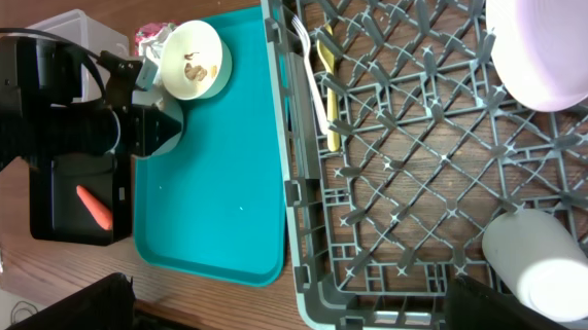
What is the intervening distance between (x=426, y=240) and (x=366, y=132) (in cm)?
14.9

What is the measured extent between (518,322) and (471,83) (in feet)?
1.204

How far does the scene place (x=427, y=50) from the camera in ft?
1.083

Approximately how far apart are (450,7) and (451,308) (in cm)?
39.4

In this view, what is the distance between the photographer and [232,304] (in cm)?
51.6

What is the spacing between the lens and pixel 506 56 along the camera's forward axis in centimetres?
30.4

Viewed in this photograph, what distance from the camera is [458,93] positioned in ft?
1.253

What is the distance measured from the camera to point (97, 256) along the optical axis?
65.7cm

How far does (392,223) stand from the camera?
407 millimetres

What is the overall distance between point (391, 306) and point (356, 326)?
7.5 centimetres

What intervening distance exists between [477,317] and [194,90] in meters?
0.528

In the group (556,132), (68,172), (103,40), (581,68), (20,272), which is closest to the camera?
(581,68)

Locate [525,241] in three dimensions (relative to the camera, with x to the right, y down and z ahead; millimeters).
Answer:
(198, 65, 286)

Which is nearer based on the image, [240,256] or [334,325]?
[334,325]

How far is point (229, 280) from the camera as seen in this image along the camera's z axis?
1.675 feet

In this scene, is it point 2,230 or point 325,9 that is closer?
point 325,9

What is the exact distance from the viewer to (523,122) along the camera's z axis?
13.69 inches

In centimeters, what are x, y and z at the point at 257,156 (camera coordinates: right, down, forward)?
(-5.4, -1.2, 50.1)

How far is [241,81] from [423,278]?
0.372 meters

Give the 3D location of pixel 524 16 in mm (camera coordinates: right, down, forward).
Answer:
(204, -131, 298)

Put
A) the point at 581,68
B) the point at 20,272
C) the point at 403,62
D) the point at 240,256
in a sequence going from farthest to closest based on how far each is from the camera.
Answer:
1. the point at 20,272
2. the point at 240,256
3. the point at 403,62
4. the point at 581,68

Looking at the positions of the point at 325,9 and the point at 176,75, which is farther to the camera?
the point at 176,75

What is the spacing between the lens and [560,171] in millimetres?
335
